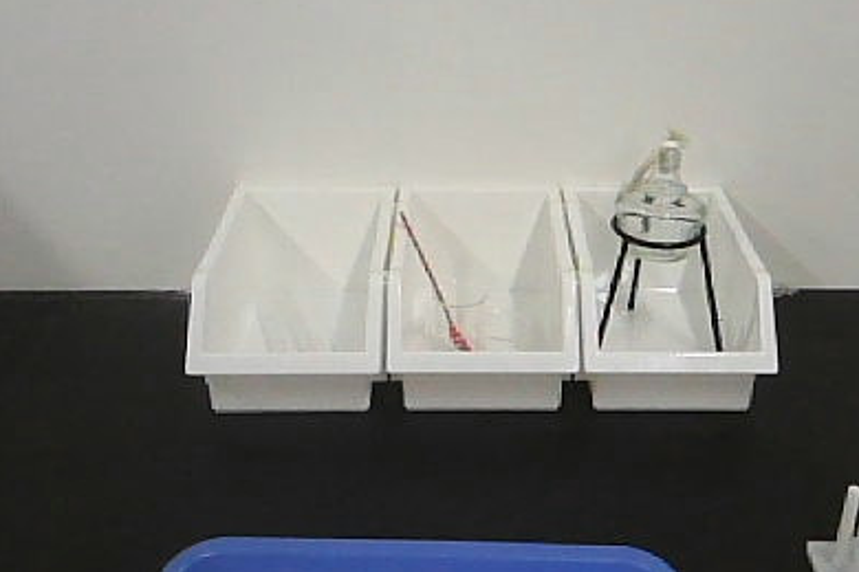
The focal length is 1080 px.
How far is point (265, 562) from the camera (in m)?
0.713
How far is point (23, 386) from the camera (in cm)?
94.0
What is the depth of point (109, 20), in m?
0.985
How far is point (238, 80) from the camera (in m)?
0.997
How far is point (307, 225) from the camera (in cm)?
104.6
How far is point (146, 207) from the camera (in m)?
1.052
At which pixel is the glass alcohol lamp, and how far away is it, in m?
(657, 210), 0.930 m
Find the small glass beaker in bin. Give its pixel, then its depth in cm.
(465, 317), 99.8 cm
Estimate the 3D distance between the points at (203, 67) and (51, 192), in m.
0.205
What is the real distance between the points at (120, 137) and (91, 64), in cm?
7.1
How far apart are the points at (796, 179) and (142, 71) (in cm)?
62.4
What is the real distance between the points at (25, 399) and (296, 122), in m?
0.341
